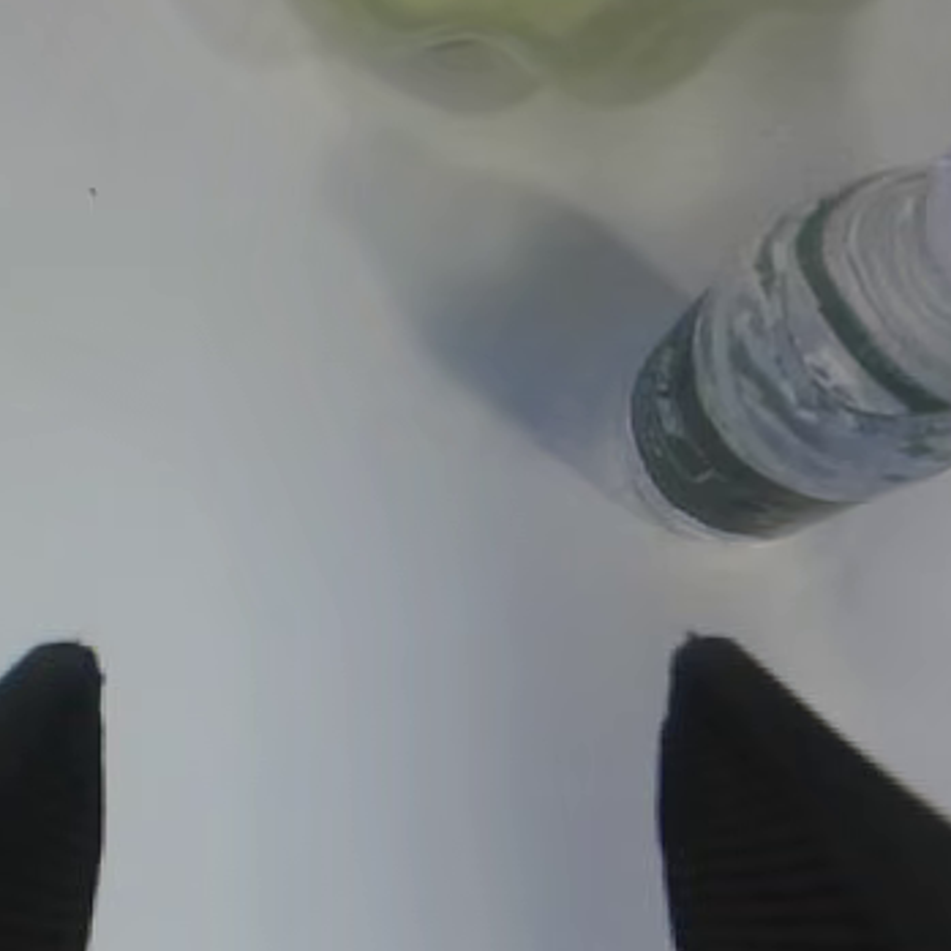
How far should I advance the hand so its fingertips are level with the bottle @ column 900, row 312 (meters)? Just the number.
0.116
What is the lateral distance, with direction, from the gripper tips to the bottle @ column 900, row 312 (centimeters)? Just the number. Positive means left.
-8.8
